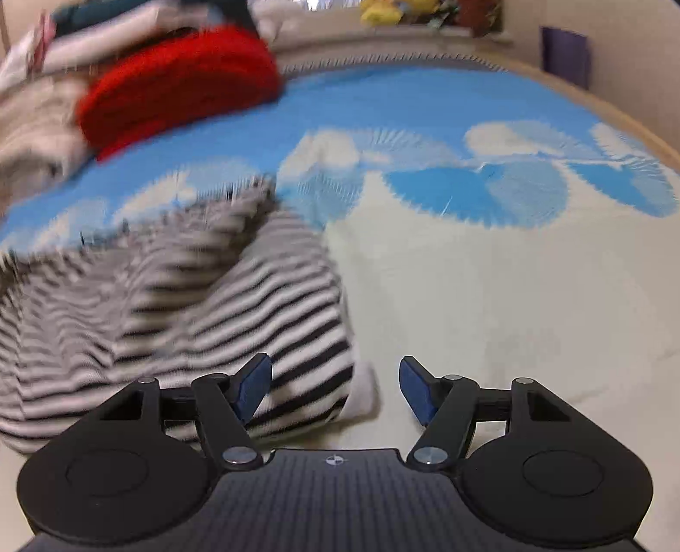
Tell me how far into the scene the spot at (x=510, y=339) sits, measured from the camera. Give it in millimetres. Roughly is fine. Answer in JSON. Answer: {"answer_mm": 228}
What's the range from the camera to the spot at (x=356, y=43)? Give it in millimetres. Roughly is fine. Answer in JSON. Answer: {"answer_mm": 1036}
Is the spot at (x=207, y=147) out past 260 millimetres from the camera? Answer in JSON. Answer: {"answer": true}
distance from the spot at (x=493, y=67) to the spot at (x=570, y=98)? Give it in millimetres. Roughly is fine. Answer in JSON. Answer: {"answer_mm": 404}
